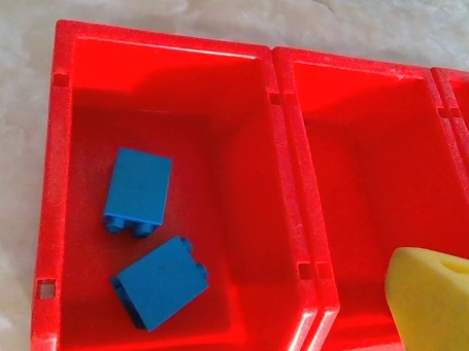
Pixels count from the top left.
> Before approaching the blue lego at [164, 280], how far must I move horizontally and vertically to be lined up?
10mm left / 94mm down
> Moving forward 200mm along where it's aimed, does the hand stay short of the blue lego at [164, 280]?
No
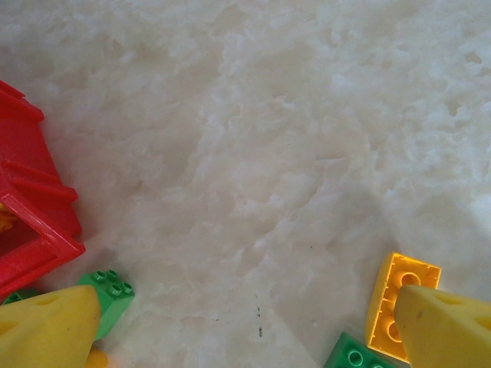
> Moving forward 50mm along where it's aimed, does the hand stay short of the green lego at [115, 293]?
Yes
